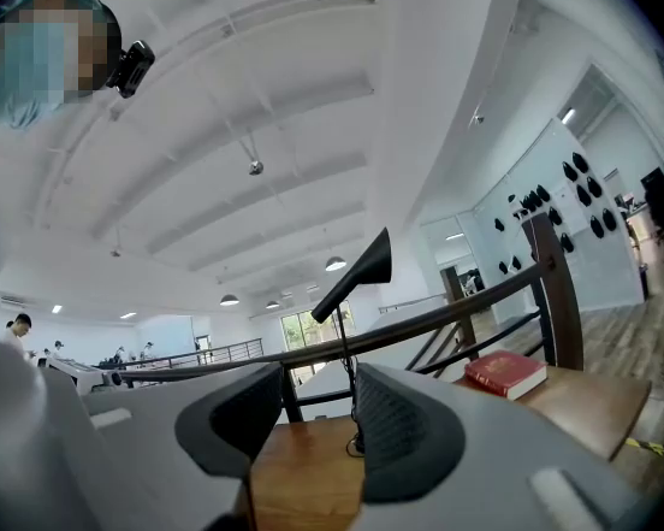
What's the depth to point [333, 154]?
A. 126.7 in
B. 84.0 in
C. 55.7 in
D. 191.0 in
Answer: A
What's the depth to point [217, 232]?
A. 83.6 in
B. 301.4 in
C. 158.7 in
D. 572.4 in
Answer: C
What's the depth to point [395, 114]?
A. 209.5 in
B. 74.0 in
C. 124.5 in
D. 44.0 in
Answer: B
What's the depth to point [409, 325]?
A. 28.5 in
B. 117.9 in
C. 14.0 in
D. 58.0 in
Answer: A
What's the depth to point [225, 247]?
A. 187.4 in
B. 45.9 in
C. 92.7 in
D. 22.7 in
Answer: A
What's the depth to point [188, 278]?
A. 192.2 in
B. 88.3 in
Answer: A
